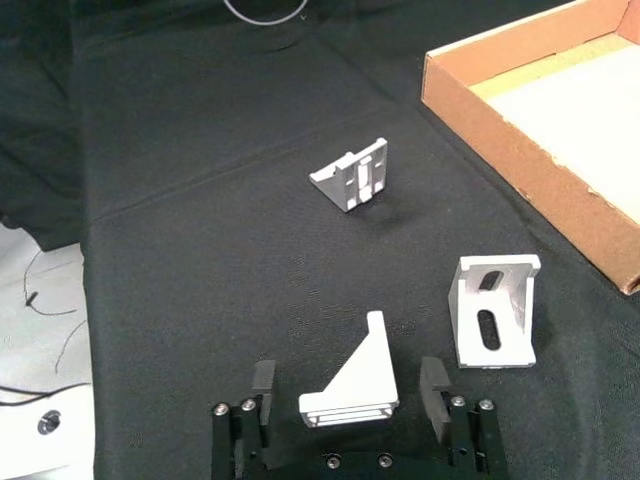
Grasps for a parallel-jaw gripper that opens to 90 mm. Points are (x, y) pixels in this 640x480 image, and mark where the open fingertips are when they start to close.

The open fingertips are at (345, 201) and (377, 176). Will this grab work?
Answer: No

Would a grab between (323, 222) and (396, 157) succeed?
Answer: Yes

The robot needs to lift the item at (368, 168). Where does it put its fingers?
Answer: [[312, 210], [394, 157]]

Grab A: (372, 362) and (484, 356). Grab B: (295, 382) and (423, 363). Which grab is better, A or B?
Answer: B

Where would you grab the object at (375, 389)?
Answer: [[292, 398], [405, 385]]

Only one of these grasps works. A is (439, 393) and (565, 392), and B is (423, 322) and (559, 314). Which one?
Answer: B

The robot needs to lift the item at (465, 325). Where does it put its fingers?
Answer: [[432, 321], [548, 318]]

